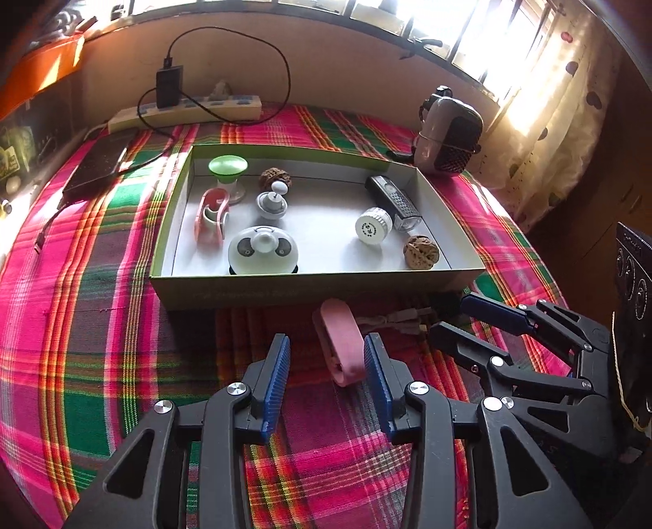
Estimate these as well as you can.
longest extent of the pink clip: 1.9 in
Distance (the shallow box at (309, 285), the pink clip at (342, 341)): 1.4 in
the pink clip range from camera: 5.0 in
